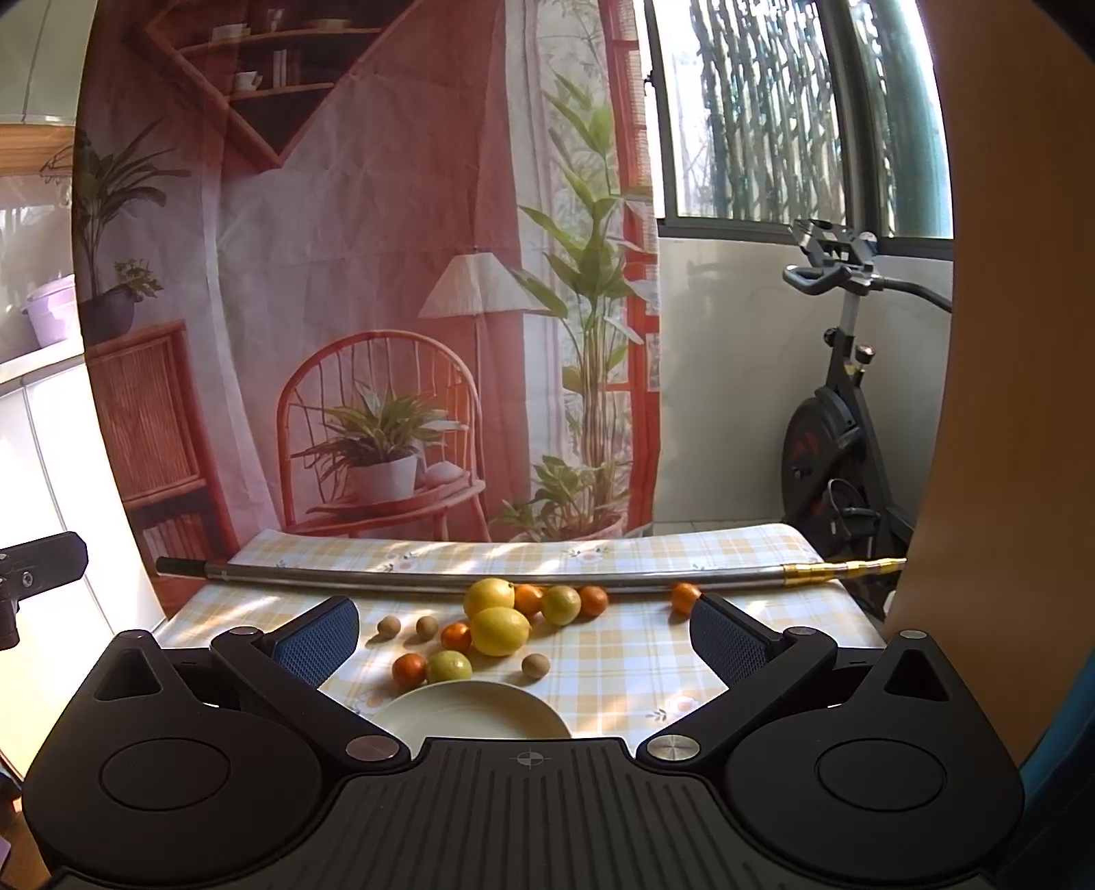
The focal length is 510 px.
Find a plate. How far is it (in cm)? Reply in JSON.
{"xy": [473, 709], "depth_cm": 45.6}
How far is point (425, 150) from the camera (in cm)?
79.3
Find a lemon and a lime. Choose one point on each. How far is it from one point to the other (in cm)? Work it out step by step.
Lemon: pixel (500, 630), depth ≈ 52.0 cm
Lime: pixel (449, 666), depth ≈ 48.0 cm
Difference in the image plane ≈ 5.6 cm
Depth difference = 52.0 - 48.0 = 4.0 cm
Distance = √(difference in the image plane² + depth difference²) = √(5.6² + 4.0²) = 6.9 cm
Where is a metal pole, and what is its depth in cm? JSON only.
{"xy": [456, 582], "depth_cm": 64.1}
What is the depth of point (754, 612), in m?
0.561
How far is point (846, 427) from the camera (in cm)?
110.1
